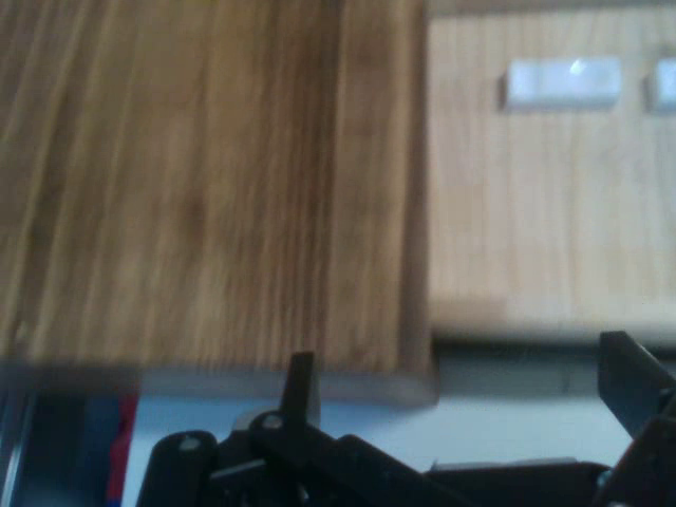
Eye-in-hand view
(1) Find the depth of the spot at (x=388, y=427). [inches]
Solution: 16.5 in.
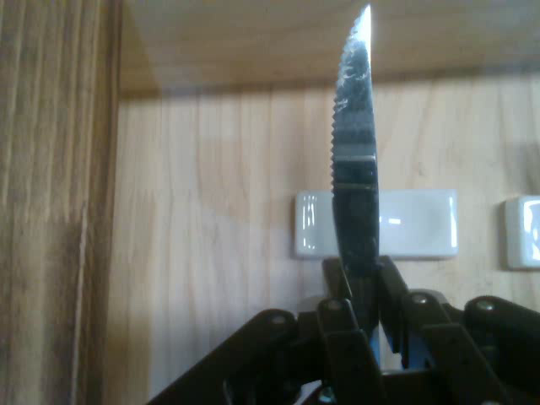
(2) Find the depth of the spot at (x=95, y=126). [inches]
Solution: 6.8 in.
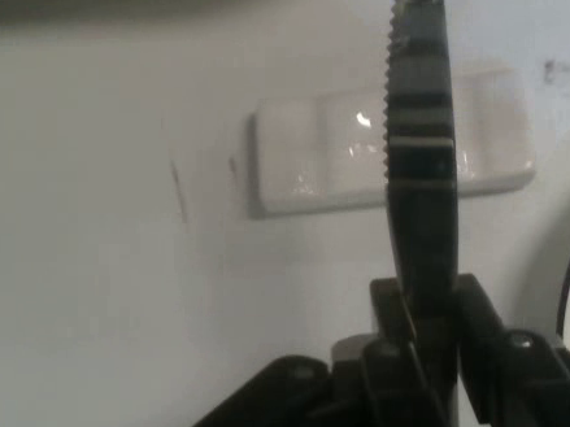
(3) Find the depth of the spot at (x=214, y=214). [inches]
Solution: 12.6 in.
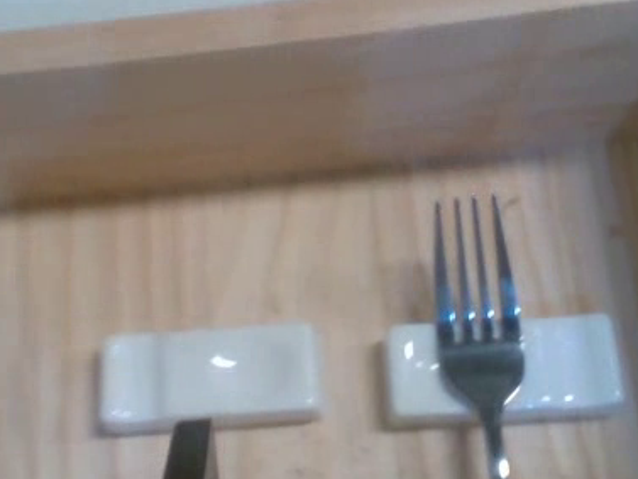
(4) Find the depth of the spot at (x=225, y=456). [inches]
Solution: 13.6 in.
